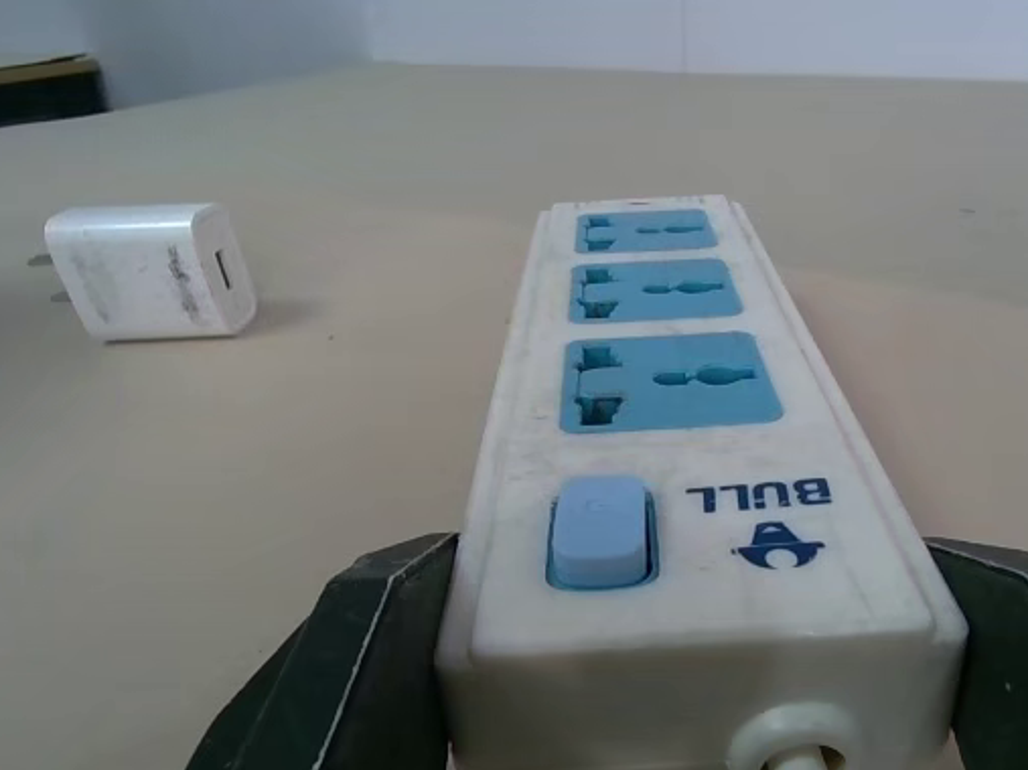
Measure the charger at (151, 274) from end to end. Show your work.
Actual size ~ 3.9 cm
Opposite edges: (148, 205), (154, 338)
Size in pixels = sqrt((154 - 148)**2 + (338 - 205)**2) = 133 px
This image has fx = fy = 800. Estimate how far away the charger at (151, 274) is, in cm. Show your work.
Distance = focal length * actual size / size in pixels = 800 * 3.9 / 133 = 23.5 cm
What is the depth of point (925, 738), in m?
0.086
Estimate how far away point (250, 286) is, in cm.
25.0
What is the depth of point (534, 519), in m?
0.096
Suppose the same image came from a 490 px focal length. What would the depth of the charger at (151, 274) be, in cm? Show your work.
Distance = focal length * actual size / size in pixels = 490 * 3.9 / 133 = 14.4 cm
